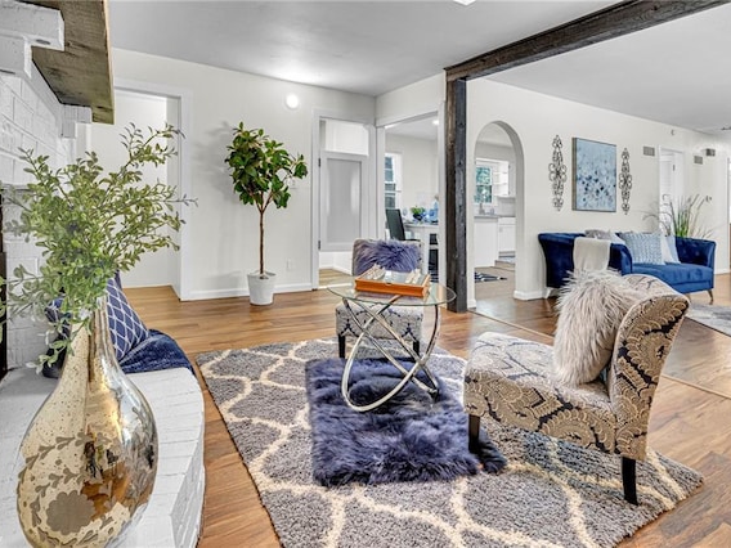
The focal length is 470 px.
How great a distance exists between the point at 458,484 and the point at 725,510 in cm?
90

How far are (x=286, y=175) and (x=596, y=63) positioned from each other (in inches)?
133

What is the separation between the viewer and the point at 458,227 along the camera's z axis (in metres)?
4.76

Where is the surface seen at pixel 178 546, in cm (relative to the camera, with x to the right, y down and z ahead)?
(-47, 68, 120)

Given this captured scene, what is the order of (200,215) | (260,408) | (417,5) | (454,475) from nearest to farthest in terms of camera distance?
(454,475) → (260,408) → (417,5) → (200,215)

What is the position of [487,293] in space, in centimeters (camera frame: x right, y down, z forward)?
(153, 25, 594)

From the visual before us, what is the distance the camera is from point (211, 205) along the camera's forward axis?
16.9 ft

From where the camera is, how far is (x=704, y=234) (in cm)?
781

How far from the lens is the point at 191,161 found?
4980 millimetres

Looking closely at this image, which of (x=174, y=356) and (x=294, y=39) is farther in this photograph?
(x=294, y=39)

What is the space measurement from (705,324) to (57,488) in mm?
5054

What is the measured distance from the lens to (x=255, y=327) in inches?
159

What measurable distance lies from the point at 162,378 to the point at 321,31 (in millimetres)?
3175

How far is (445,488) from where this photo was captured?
1702 millimetres

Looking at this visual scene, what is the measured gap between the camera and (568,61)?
445 centimetres

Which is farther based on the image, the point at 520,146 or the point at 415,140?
the point at 415,140

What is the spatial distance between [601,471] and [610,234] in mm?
4403

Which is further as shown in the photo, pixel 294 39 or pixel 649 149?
pixel 649 149

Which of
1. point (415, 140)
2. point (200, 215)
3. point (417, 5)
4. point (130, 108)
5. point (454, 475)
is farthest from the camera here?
point (415, 140)

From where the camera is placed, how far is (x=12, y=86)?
47.3 inches

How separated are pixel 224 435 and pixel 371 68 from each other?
13.0ft

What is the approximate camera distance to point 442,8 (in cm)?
338

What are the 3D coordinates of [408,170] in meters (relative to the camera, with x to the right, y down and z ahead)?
(0.82, -1.96, 8.97)
